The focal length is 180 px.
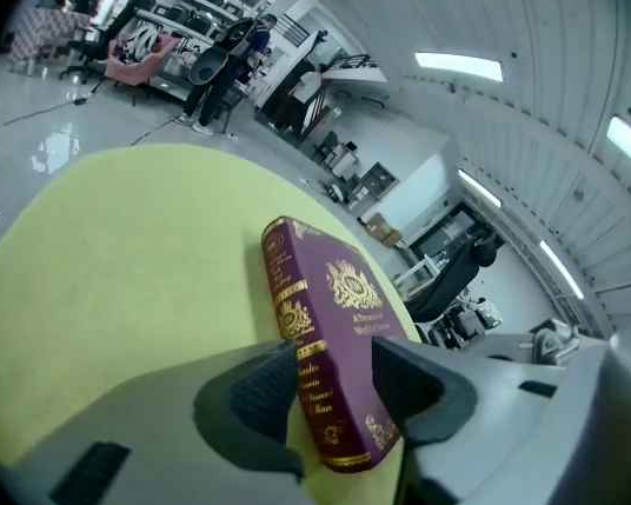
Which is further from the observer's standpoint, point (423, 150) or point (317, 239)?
point (423, 150)

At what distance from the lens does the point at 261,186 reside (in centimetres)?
30.7

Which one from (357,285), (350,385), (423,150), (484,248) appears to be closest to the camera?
(350,385)

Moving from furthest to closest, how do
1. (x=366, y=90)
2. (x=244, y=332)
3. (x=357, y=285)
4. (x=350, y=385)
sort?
1. (x=366, y=90)
2. (x=357, y=285)
3. (x=244, y=332)
4. (x=350, y=385)

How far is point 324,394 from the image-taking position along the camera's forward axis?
107 mm

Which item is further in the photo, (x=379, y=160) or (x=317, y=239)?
(x=379, y=160)

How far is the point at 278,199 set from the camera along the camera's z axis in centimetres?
32.0

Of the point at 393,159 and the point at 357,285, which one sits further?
the point at 393,159

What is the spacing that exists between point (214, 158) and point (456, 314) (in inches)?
154.59

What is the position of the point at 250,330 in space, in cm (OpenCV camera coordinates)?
(-5.5, 6.4, 13.8)

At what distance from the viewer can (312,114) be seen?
4637 millimetres

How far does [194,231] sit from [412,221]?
16.622 feet

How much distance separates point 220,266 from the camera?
15.7cm

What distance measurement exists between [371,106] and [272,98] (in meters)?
2.796

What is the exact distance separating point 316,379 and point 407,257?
18.329ft

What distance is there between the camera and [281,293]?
157mm

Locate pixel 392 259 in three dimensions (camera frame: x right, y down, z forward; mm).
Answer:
(1801, 167, 3898)

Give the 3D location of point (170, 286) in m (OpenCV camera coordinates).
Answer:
(-0.111, 0.026, 0.115)

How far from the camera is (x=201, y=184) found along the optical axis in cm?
20.1

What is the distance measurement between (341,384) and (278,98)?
5.574m

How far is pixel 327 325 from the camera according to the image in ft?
0.448

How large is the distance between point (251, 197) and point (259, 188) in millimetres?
43

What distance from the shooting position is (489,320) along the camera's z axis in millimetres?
2141
